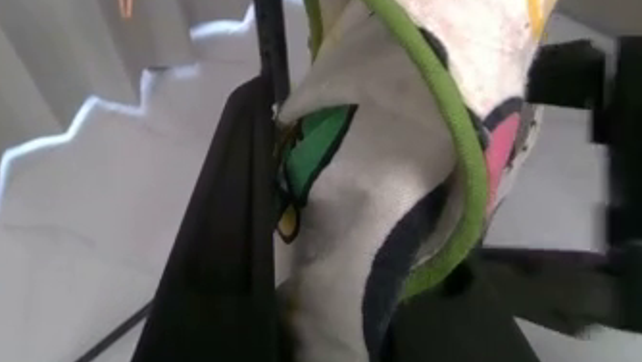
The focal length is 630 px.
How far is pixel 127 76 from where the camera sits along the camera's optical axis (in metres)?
1.435

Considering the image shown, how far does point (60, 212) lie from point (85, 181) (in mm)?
91

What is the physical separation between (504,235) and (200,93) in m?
0.774

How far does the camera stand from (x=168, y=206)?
4.471ft

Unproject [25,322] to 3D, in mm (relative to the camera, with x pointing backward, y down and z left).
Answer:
(-1222, 286, 594)

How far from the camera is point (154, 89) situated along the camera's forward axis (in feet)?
5.035

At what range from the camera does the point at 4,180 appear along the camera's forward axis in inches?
54.57

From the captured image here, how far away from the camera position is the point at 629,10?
1559 millimetres

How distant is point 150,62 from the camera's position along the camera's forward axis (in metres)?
1.517

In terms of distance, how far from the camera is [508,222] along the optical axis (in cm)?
135.2

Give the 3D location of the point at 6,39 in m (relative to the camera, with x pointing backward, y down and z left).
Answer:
(-1.182, -0.286, 0.639)

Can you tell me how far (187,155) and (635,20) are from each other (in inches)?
44.59

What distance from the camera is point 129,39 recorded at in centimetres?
140.0

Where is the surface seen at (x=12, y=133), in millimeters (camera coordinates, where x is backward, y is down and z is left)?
(-1373, -107, 717)

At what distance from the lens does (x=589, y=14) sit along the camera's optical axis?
163.0 cm

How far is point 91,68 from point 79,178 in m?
0.258
